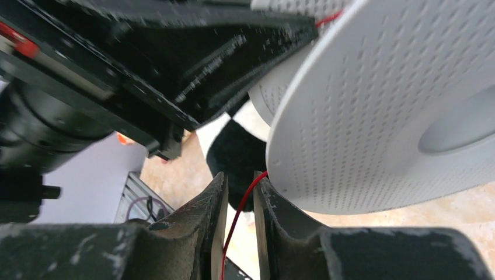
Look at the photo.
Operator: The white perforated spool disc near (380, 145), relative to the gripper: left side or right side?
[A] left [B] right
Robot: [B]
